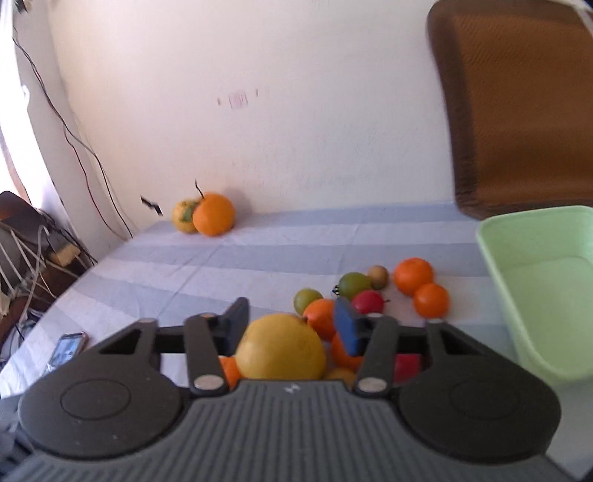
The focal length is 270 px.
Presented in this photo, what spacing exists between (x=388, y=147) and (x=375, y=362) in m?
0.386

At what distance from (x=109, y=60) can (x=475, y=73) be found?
2.409ft

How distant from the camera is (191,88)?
1.454 feet

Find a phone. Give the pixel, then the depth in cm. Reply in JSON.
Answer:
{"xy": [67, 348], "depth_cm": 29.3}

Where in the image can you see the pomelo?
(280, 352)

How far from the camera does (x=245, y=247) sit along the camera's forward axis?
0.429m

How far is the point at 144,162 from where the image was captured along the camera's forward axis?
0.598 meters

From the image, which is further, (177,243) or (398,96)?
(177,243)

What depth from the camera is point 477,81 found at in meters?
0.257

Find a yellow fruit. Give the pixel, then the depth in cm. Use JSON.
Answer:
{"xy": [183, 220], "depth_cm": 51.0}

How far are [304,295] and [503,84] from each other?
0.374 m

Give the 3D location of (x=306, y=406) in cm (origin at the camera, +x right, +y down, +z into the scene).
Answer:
(0.4, 3.5, 4.9)

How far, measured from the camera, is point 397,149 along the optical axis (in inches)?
15.04

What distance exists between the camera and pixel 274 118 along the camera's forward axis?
0.428 meters

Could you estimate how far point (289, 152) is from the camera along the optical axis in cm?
45.4

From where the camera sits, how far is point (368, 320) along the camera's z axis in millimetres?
94

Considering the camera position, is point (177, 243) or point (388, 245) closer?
point (388, 245)

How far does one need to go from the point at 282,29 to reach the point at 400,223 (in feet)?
1.120

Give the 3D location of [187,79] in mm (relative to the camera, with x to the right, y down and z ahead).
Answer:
(-191, -300, 434)

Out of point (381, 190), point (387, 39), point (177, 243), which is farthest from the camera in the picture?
point (177, 243)
